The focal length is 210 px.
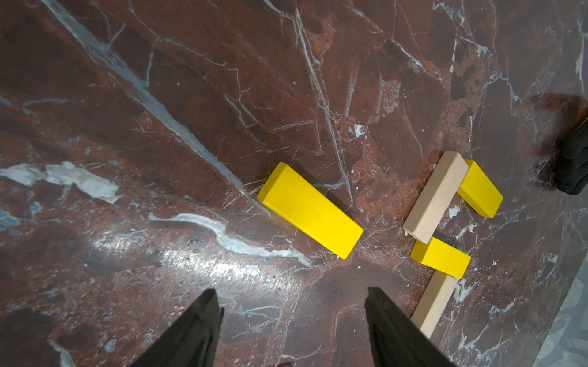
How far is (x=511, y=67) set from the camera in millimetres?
237

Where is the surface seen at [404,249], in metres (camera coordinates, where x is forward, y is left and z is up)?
(0.226, -0.122, -0.069)

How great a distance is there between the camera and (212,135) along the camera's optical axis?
0.131 m

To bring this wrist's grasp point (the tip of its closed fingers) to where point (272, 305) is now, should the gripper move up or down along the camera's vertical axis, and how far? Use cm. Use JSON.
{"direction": "down", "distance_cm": 4.6}

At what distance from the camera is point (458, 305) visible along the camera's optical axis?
0.978 feet

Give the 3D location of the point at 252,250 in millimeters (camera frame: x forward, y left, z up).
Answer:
(157, 31, -49)

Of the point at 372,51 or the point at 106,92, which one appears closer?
the point at 106,92

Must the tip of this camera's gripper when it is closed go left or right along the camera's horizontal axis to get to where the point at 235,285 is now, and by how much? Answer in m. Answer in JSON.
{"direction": "left", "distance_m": 0.044}

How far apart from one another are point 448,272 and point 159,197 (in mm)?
303

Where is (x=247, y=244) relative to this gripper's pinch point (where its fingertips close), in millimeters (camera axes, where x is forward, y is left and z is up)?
(59, 34, 7)

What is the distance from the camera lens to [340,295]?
20.1 cm

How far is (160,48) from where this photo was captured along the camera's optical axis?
0.371ft

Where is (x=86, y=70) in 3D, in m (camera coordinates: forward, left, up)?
(0.104, 0.104, 0.053)

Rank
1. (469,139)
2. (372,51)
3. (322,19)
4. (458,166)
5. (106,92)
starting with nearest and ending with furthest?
(106,92) < (322,19) < (372,51) < (458,166) < (469,139)

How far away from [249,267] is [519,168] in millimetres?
385

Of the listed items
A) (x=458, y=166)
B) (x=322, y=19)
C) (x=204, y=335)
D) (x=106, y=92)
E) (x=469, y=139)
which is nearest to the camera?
(x=204, y=335)

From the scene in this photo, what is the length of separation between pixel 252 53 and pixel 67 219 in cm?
13.8

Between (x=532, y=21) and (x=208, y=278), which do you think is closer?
(x=208, y=278)

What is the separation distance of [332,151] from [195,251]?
0.122 meters

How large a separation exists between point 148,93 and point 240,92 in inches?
2.00

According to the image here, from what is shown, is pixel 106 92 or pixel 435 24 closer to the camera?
pixel 106 92

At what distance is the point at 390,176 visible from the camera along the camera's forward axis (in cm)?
19.7

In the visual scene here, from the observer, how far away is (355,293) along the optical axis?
20.9 centimetres

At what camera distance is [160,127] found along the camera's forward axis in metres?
0.120

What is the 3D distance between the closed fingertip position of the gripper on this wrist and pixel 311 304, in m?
0.110

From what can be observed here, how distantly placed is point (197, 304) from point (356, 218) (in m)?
0.146

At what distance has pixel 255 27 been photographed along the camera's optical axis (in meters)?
0.129
